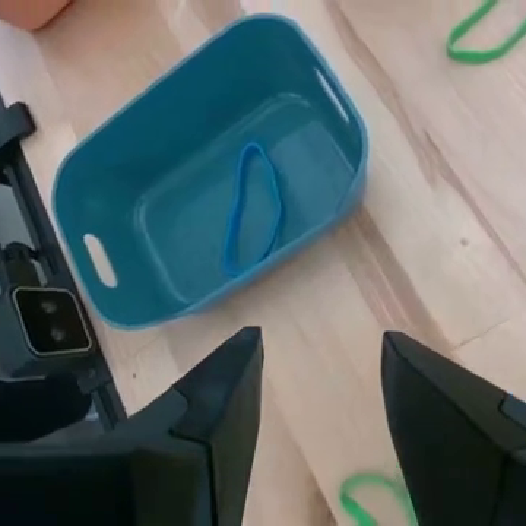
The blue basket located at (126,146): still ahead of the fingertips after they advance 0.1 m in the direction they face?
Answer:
Yep.
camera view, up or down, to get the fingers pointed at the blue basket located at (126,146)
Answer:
Up.
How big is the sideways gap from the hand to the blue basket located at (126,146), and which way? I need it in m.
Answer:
Left 0.094 m.
